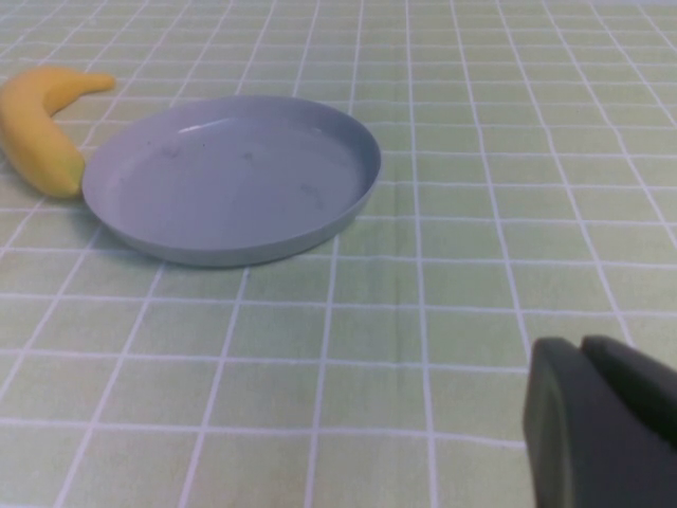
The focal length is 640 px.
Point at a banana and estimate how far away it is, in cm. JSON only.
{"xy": [38, 148], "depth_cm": 40.9}
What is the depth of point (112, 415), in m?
0.29
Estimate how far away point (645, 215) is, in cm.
39.9
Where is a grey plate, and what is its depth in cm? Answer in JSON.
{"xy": [238, 180], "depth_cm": 42.7}
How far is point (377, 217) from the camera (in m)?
0.40
